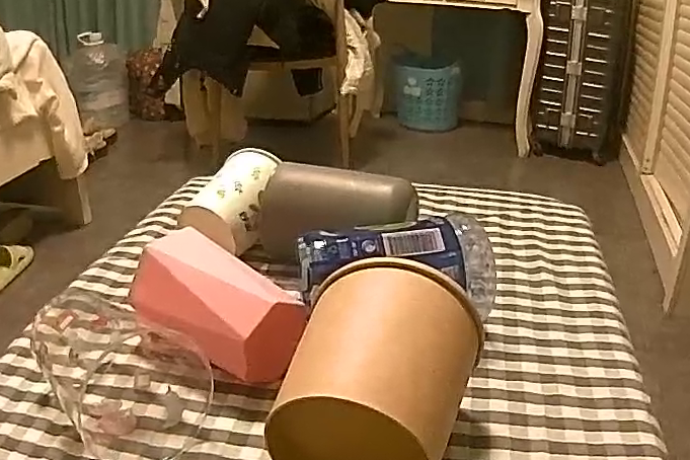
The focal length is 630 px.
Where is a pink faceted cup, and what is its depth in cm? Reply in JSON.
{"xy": [217, 313], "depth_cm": 32.0}
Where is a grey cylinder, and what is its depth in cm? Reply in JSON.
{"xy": [333, 207], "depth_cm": 42.3}
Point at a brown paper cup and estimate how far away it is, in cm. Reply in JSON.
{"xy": [374, 384], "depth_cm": 23.8}
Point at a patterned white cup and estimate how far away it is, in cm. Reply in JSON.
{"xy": [232, 202], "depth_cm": 43.4}
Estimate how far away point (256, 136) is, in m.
2.421
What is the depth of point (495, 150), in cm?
243.1
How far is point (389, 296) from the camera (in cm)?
27.6
